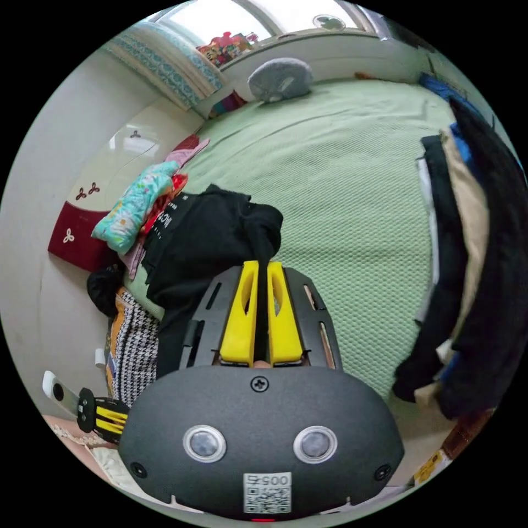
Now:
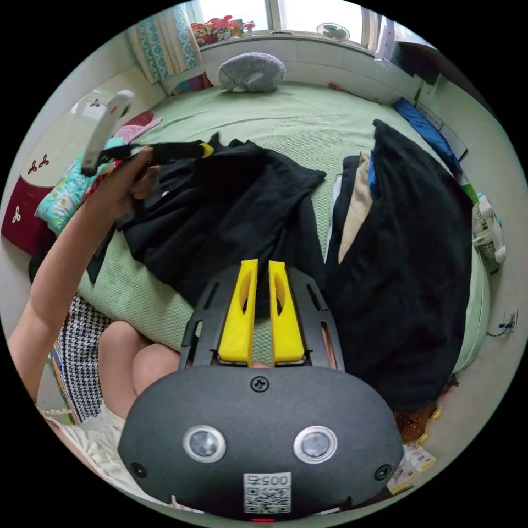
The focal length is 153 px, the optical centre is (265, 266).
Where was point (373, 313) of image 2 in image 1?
moved
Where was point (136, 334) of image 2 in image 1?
hidden
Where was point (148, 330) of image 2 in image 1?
hidden
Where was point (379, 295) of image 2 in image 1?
moved
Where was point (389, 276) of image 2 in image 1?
moved
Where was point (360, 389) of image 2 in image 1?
on the gripper
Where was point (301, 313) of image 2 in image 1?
on the gripper
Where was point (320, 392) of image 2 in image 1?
on the gripper
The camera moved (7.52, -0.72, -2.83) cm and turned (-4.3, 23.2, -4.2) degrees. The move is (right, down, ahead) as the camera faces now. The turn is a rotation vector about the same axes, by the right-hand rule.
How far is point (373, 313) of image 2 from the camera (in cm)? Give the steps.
In image 1: it moved, so can't triangulate
Estimated depth: about 9.6 cm
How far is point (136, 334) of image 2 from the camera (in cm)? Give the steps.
In image 1: hidden, so can't triangulate
Estimated depth: about 29.1 cm
